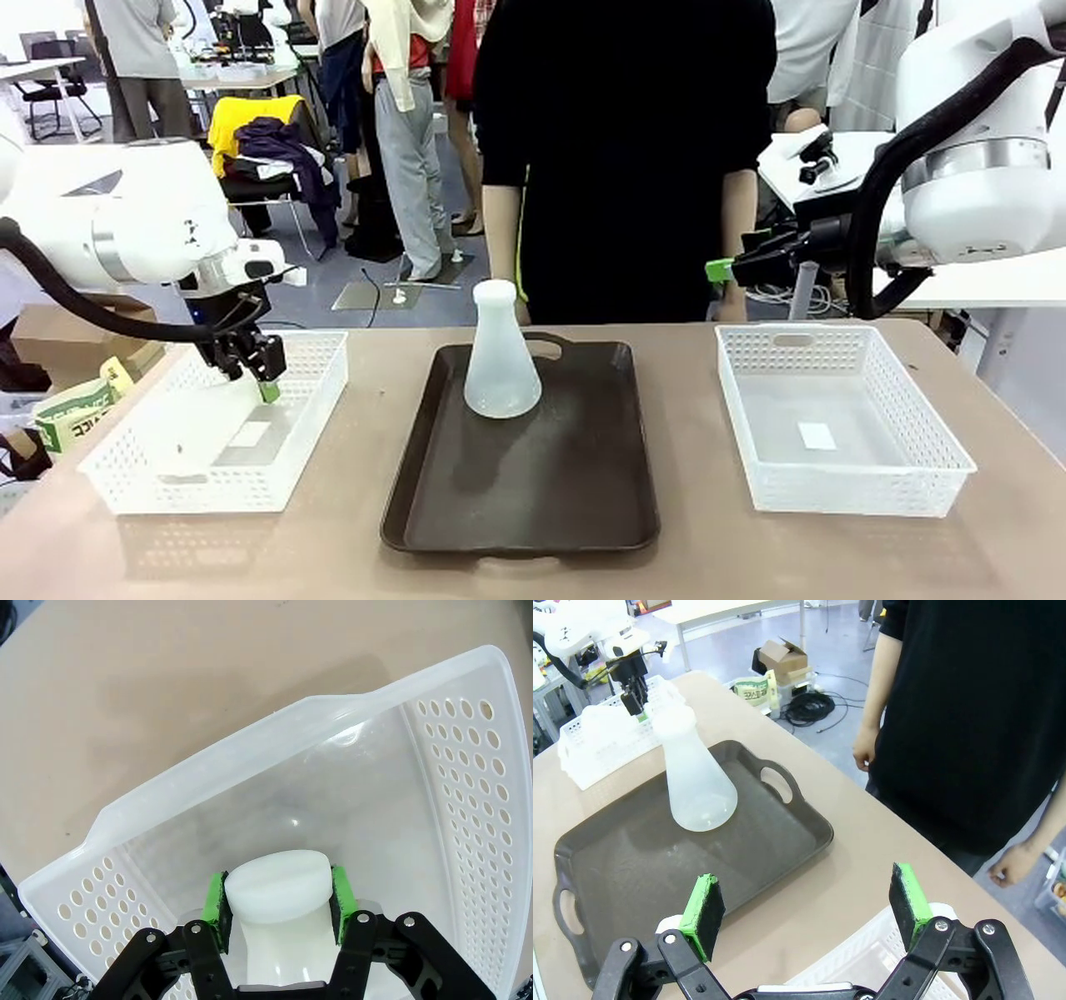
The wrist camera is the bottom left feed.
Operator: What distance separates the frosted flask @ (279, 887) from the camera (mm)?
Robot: 130 millimetres
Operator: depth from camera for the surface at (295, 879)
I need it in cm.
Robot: 13.3 centimetres
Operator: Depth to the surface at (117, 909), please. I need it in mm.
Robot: 148 millimetres
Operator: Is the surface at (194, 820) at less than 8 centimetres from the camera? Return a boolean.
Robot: false
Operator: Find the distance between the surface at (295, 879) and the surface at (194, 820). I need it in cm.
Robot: 6.6 centimetres
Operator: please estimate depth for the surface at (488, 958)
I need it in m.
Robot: 0.156 metres
